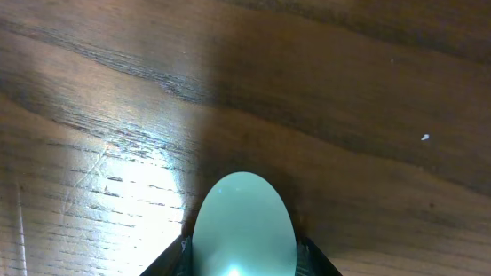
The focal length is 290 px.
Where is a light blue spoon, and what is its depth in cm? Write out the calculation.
Location: (244, 243)
Edges: (193, 243), (296, 243)
Apparent size = 296 - 193 = 103 px
Real size ≈ 3.2 cm
Distance from the camera = focal length × real size / apparent size = 290 × 3.2 / 103 = 9.0 cm
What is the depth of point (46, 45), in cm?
7.3
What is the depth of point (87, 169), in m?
0.087
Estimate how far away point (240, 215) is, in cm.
8.5
